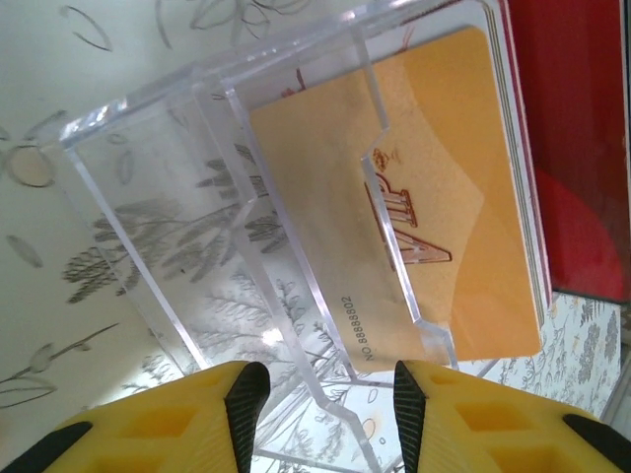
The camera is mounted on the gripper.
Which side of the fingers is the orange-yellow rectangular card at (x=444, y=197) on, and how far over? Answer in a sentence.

The left/right displacement of the orange-yellow rectangular card at (x=444, y=197) relative to the tool tip is 2.8 cm right.

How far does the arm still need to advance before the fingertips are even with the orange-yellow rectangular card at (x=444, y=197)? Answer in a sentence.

Moving straight along its axis, the tool tip reaches the level of the orange-yellow rectangular card at (x=444, y=197) after 1.7 cm.

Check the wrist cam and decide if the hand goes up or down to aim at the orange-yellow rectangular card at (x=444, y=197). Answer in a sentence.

In image space, the end effector points at the orange-yellow rectangular card at (x=444, y=197) after moving up.

